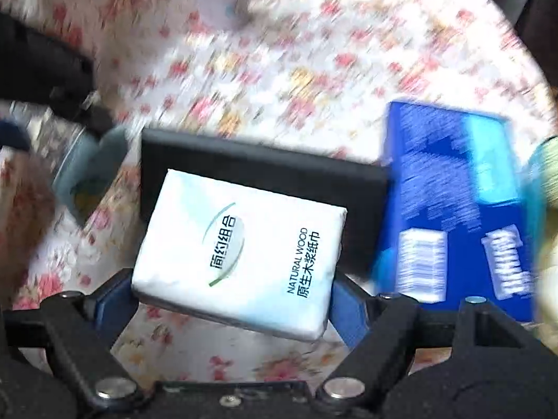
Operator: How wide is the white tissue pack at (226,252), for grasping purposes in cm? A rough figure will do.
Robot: I'd estimate 6 cm.
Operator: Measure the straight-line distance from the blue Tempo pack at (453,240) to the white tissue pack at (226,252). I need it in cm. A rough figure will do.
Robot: Around 13 cm.
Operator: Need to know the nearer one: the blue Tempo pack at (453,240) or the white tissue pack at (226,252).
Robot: Closer: the white tissue pack
